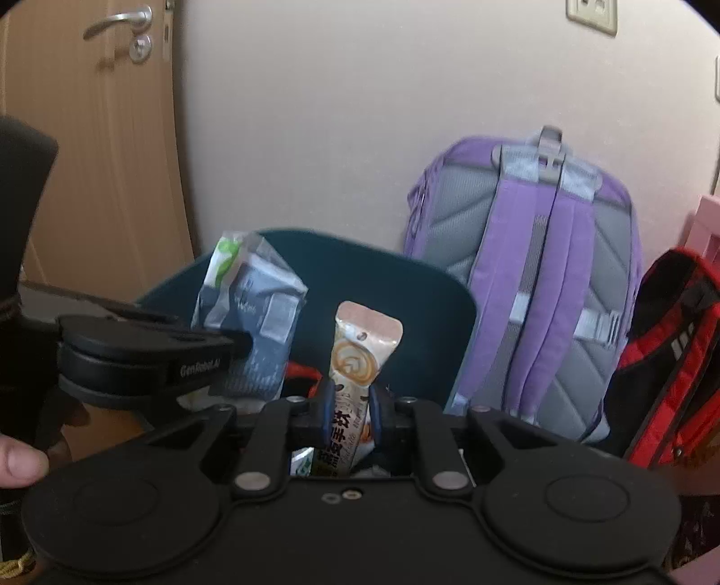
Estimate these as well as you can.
Could you estimate how far the spot at (519, 408) is from the camera, in inches? No need to be exact. Leave out the unit.
15
Could you estimate how far the spot at (411, 119) is from the camera, in inches? No need to be exact. Leave out the unit.
18
Could you estimate how far the spot at (426, 89) is from the camera, in inches? No need to be exact. Leave out the unit.
16
Could you estimate how far the spot at (191, 68) is from the camera, in inches? No need to be exact. Leave out the unit.
19
Could you estimate how far the spot at (95, 393) is from the camera, in inches? No need to be exact. Leave out the unit.
3
Could you estimate how far the spot at (332, 306) is from the camera, in inches? No need to be exact. Leave out the unit.
13
